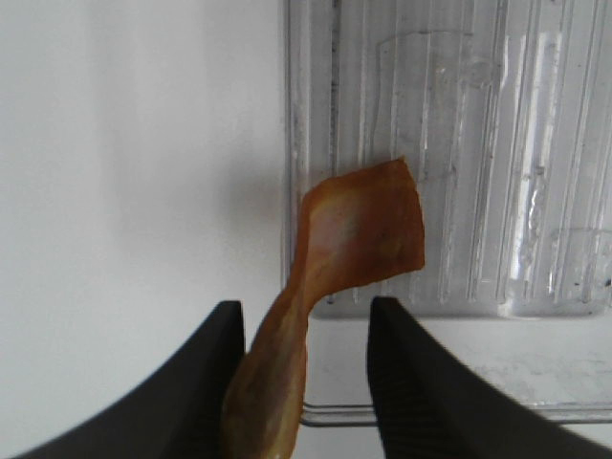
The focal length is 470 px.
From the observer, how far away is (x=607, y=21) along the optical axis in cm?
15.9

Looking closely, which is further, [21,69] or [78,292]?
[78,292]

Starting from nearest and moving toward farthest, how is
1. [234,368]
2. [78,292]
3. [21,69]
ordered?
[234,368], [21,69], [78,292]

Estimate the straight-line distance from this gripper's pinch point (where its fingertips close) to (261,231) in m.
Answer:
0.061

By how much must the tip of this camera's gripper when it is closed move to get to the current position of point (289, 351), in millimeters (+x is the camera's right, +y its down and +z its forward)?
(-3, 2, -11)

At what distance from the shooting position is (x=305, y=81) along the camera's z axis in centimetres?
16.2

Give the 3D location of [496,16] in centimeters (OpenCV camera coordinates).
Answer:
(6.4, -6.4, 15.8)

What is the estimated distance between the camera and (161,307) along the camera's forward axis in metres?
0.181

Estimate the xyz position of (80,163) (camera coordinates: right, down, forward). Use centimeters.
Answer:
(-7.8, -1.6, 16.6)

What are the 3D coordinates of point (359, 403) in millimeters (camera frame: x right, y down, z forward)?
(22, 80, 194)

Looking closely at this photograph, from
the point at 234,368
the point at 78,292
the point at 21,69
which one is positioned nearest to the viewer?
the point at 234,368

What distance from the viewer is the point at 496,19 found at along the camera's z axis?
158 mm

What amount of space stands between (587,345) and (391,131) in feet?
0.390

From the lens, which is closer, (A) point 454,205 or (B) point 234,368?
(B) point 234,368

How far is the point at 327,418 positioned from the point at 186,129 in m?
0.128

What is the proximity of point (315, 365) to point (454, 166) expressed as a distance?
94mm

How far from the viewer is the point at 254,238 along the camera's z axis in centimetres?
17.5

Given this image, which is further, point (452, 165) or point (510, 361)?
point (510, 361)

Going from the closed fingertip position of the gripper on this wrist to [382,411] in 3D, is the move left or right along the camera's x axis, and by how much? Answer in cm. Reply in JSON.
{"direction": "right", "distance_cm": 1.8}

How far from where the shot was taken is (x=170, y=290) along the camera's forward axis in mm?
179

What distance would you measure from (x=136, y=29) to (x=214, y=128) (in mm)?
40

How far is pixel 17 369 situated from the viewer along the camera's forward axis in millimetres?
185

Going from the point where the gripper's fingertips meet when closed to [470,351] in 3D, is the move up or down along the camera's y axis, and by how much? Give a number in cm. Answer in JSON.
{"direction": "down", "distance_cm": 2.5}

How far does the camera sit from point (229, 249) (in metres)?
0.176

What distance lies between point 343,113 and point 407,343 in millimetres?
94

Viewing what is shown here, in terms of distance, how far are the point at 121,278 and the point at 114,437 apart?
0.399 ft

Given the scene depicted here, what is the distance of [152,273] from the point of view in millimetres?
178
